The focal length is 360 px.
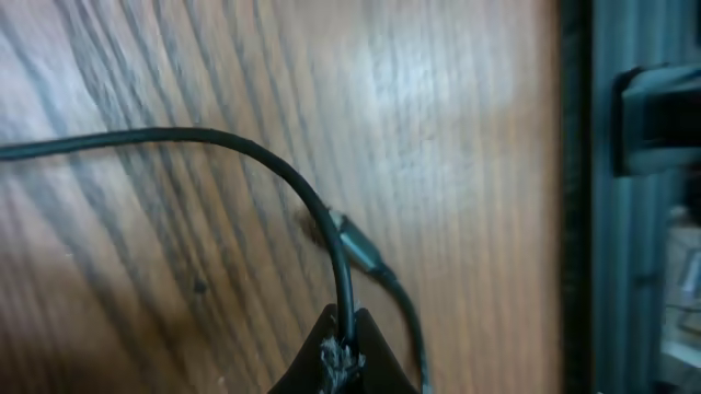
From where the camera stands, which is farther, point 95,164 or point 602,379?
point 602,379

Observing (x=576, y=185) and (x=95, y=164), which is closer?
(x=95, y=164)

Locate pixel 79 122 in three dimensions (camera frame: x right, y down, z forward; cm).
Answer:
(-7.6, -2.1, 9.8)

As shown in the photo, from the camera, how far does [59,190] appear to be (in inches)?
3.88

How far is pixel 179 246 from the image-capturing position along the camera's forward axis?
11.3 cm

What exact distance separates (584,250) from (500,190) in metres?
0.06

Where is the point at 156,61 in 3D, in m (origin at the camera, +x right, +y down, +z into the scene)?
(-0.057, -0.040, 0.103)

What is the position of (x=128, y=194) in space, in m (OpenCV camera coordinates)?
(-0.066, -0.001, 0.105)

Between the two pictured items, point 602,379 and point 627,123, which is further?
point 602,379

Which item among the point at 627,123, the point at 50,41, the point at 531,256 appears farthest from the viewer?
the point at 531,256

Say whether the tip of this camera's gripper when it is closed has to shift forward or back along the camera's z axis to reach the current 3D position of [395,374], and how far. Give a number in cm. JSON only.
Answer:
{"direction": "back", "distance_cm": 3.5}

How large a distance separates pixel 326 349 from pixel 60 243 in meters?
0.09

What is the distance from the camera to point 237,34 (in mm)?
110

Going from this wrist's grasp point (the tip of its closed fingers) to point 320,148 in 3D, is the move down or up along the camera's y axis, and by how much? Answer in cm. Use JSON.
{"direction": "up", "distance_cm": 5.1}

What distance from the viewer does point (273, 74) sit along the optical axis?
0.12 meters

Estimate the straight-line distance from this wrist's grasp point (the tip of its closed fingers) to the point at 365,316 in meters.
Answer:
0.01

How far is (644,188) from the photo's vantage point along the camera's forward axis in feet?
0.55

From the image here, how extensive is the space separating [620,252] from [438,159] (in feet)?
0.35

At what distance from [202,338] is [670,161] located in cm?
20.7

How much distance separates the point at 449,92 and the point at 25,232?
0.480ft

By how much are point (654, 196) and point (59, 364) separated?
248 mm

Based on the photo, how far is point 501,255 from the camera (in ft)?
0.55

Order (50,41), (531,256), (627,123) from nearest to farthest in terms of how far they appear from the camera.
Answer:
(50,41)
(627,123)
(531,256)

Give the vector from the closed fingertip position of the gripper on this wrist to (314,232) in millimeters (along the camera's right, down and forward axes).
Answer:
(-12, -21, 34)

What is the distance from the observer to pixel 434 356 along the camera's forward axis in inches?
6.31

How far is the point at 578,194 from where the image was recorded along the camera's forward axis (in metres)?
0.17

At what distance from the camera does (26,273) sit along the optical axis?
98mm
